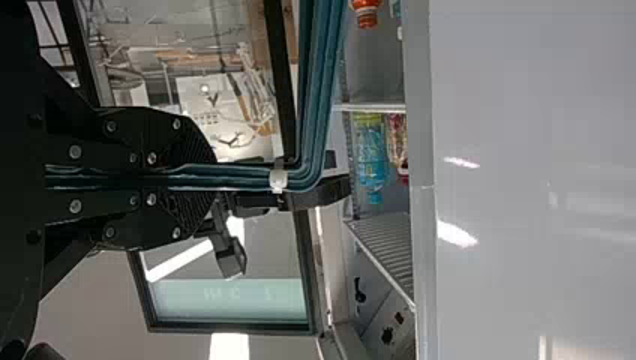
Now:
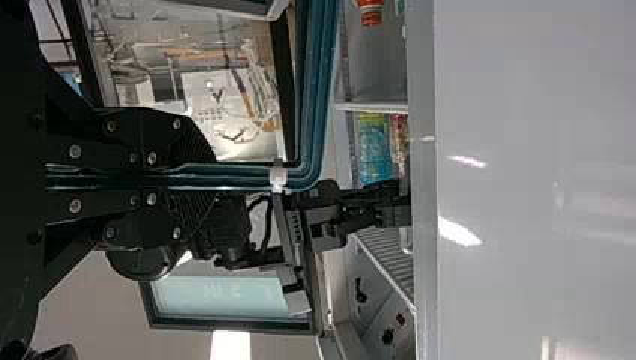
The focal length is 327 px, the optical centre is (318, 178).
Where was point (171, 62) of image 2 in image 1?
[166, 66]
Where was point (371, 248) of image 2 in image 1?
[370, 247]
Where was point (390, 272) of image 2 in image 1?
[389, 270]
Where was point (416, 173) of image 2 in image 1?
[414, 171]
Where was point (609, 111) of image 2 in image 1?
[600, 109]
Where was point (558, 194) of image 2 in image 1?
[552, 189]
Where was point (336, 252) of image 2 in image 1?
[335, 253]
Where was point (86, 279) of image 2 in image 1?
[82, 285]
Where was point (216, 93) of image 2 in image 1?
[212, 97]
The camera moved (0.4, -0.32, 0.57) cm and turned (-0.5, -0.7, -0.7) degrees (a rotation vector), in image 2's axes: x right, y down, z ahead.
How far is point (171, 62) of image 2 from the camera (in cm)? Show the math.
Same point in image 1: (166, 66)
Lens distortion: small
With the camera's turn undone = (166, 66) rotated by (0.5, 0.7, 0.7) degrees = (172, 62)
Disparity in x = 172 - 171 = 1 px, too small to triangulate
Depth: about 79.0 cm
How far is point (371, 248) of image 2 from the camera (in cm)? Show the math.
Same point in image 1: (370, 247)
Lens distortion: small
With the camera's turn undone = (370, 247) rotated by (0.5, 0.7, 0.7) degrees = (373, 245)
Disparity in y = 245 - 248 = -3 px, too small to triangulate
Depth: about 63.5 cm
